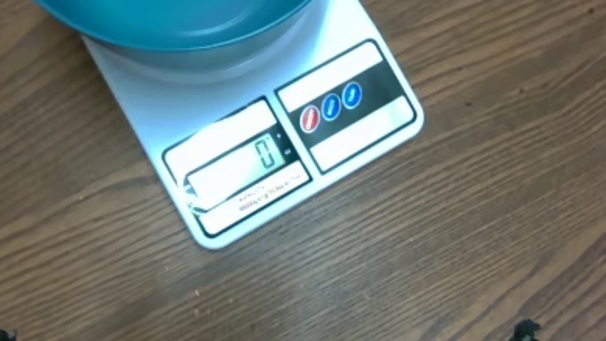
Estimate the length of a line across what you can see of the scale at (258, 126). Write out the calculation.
Actual span: about 15.0 cm
Edges: (145, 148), (372, 22)
Apparent span = sqrt((372 - 145)^2 + (148 - 22)^2) = 260 px
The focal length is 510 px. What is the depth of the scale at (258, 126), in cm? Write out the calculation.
Depth = focal length * actual span / apparent span = 510 * 15.0 / 260 = 29.4 cm
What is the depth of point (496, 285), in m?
0.295
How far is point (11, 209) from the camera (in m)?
0.292
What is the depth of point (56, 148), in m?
0.299
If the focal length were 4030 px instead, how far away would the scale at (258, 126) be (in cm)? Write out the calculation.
Depth = focal length * actual span / apparent span = 4030 * 15.0 / 260 = 232.5 cm
